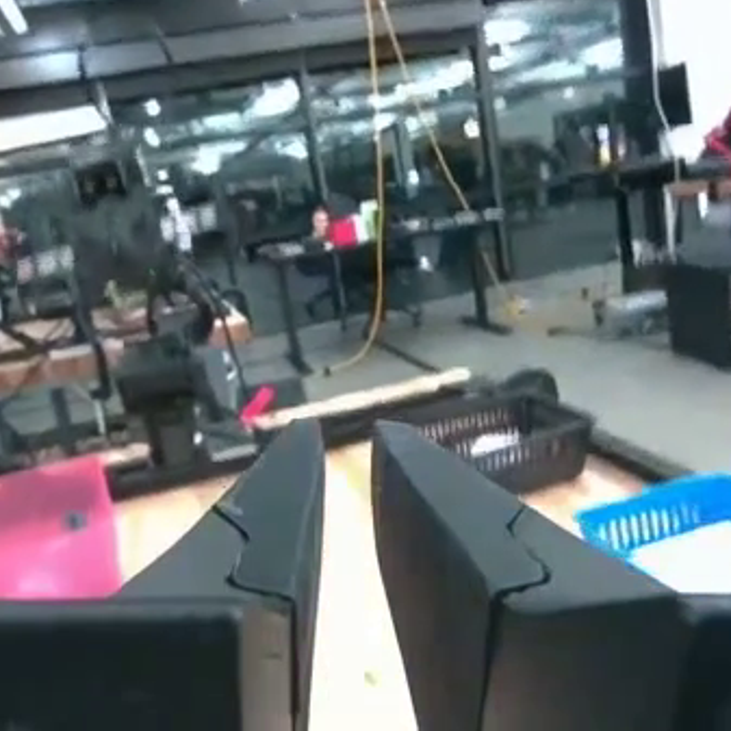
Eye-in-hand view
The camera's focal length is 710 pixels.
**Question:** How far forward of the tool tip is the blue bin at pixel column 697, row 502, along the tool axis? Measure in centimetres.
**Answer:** 27.7 centimetres.

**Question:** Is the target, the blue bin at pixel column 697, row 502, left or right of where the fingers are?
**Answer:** Right.

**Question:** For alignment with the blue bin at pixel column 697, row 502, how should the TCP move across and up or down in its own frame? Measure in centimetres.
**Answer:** Right 24.2 centimetres / down 19.4 centimetres.

